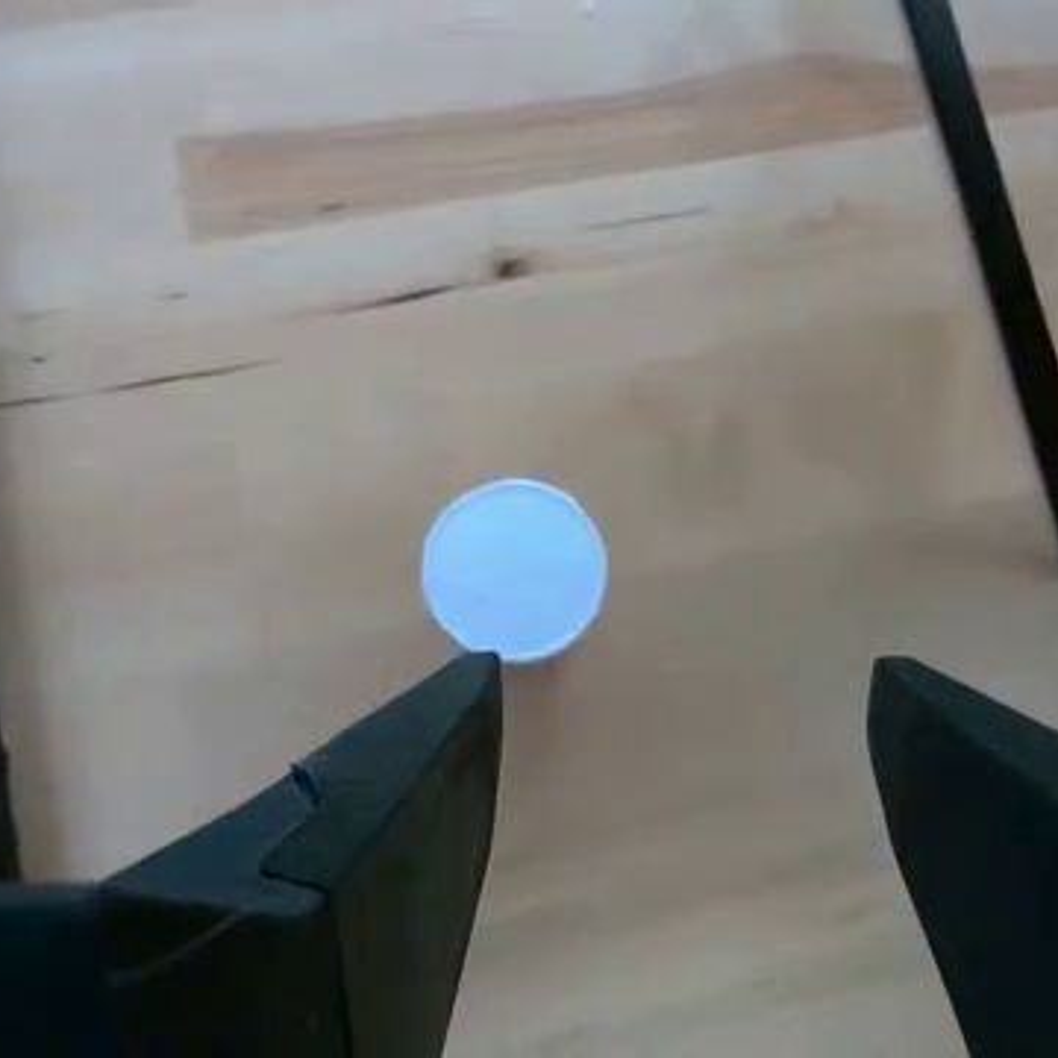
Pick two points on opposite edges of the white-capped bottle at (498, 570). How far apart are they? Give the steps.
Real size: about 2.7 cm
Edges: (421, 570), (606, 570)
Size in the image = 606 - 421 = 185 px
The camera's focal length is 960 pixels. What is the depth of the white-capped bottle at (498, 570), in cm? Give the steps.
Distance from the camera = focal length * real size / size in the image = 960 * 2.7 / 185 = 14.0 cm
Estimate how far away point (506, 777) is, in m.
0.201
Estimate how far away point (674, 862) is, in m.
0.200
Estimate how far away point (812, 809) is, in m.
0.204
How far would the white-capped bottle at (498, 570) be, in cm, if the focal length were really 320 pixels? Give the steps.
Distance from the camera = focal length * real size / size in the image = 320 * 2.7 / 185 = 4.7 cm
